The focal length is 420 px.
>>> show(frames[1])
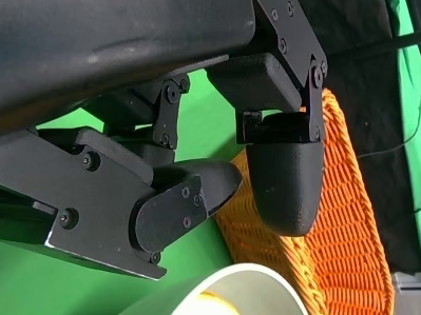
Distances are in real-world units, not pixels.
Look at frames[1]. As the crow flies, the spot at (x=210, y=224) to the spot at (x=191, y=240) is 0.03 m.
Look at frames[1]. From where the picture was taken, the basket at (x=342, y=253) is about 0.49 m away.
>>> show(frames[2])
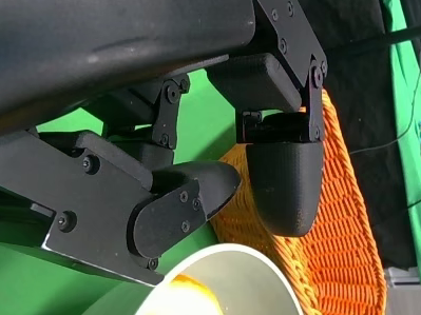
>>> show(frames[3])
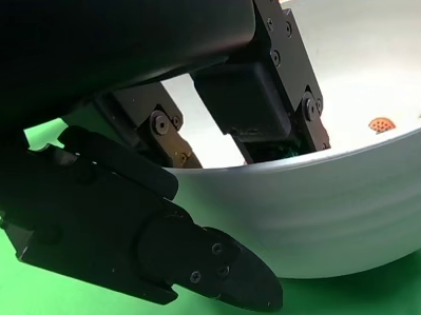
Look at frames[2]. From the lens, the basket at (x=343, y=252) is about 0.49 m away.
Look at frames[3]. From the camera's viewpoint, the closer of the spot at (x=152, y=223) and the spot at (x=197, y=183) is the spot at (x=152, y=223).
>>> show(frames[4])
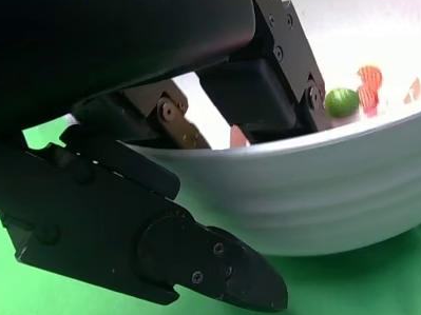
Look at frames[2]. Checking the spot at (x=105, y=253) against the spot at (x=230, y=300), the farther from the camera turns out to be the spot at (x=230, y=300).
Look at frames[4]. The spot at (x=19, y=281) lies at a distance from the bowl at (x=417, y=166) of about 0.21 m.
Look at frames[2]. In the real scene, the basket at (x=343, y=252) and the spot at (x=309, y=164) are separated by 0.39 m, point to point.
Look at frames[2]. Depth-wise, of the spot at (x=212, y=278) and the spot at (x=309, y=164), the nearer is the spot at (x=309, y=164).
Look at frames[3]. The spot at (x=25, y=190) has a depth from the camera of 0.08 m.
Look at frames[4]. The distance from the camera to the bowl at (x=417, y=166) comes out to 0.12 m.
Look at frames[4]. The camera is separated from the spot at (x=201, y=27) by 0.09 m.
